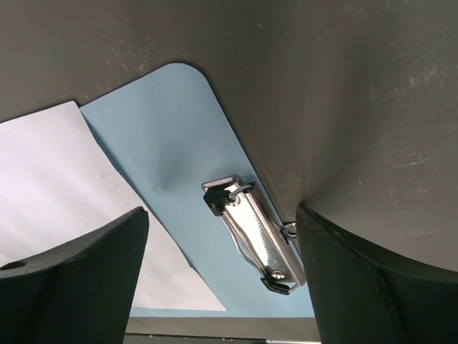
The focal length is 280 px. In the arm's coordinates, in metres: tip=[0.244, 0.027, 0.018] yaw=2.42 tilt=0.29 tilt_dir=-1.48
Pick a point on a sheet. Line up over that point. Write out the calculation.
Sheet: at (58, 172)
Where the gripper would land: (223, 208)
Gap right in the image ≈ -0.105 m
Gap up in the image ≈ 0.002 m
Image right, in the arm's axes = (cos(yaw), sin(yaw)) = (cos(2.42), sin(2.42)) = (-0.751, 0.661)
Image up, in the arm's axes = (-sin(yaw), cos(yaw)) = (-0.661, -0.751)
Move = gap right × image right + gap up × image up = -0.105 × (-0.751, 0.661) + 0.002 × (-0.661, -0.751) = (0.078, -0.071) m
Goal = tip + move = (0.244, 0.027) + (0.078, -0.071) = (0.322, -0.044) m
Length of the move = √(0.078² + (-0.071)²) = 0.105 m
Lined up before moving (within 0.02 m)? 0.105 ≥ 0.02, so no
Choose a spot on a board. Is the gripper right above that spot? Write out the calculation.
Board: at (172, 129)
Where the gripper would land: (223, 208)
Gap right in the image ≈ -0.026 m
Gap up in the image ≈ 0.043 m
Image right, in the arm's axes = (cos(yaw), sin(yaw)) = (cos(2.42), sin(2.42)) = (-0.751, 0.661)
Image up, in the arm's axes = (-sin(yaw), cos(yaw)) = (-0.661, -0.751)
Move = gap right × image right + gap up × image up = -0.026 × (-0.751, 0.661) + 0.043 × (-0.661, -0.751) = (-0.009, -0.049) m
Goal = tip + move = (0.244, 0.027) + (-0.009, -0.049) = (0.235, -0.022) m
Length of the move = √((-0.009)² + (-0.049)²) = 0.050 m
Lined up (within 0.02 m)? 0.050 ≥ 0.02, so no
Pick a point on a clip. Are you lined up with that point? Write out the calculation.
Clip: at (254, 236)
Where the gripper would land: (223, 208)
Gap right in the image ≈ 0.018 m
Gap up in the image ≈ -0.022 m
Image right, in the arm's axes = (cos(yaw), sin(yaw)) = (cos(2.42), sin(2.42)) = (-0.751, 0.661)
Image up, in the arm's axes = (-sin(yaw), cos(yaw)) = (-0.661, -0.751)
Move = gap right × image right + gap up × image up = 0.018 × (-0.751, 0.661) + (-0.022) × (-0.661, -0.751) = (0.001, 0.028) m
Goal = tip + move = (0.244, 0.027) + (0.001, 0.028) = (0.245, 0.055) m
Length of the move = √(0.001² + 0.028²) = 0.028 m
Lined up (within 0.02 m)? 0.028 ≥ 0.02, so no
